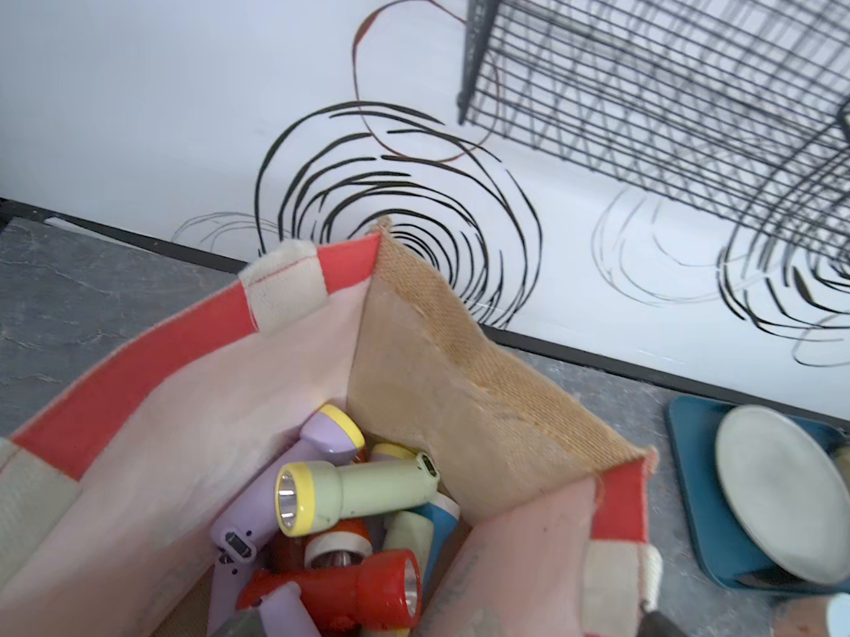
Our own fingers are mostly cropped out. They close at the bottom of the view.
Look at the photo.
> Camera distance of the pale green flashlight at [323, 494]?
28.1 cm
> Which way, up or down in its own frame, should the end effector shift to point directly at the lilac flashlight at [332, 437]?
down
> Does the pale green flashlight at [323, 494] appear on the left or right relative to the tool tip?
left
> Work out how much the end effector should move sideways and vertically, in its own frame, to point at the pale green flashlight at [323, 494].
left: 8.2 cm, then down: 10.0 cm
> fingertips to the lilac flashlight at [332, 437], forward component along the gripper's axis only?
21.4 cm
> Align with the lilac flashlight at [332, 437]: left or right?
left
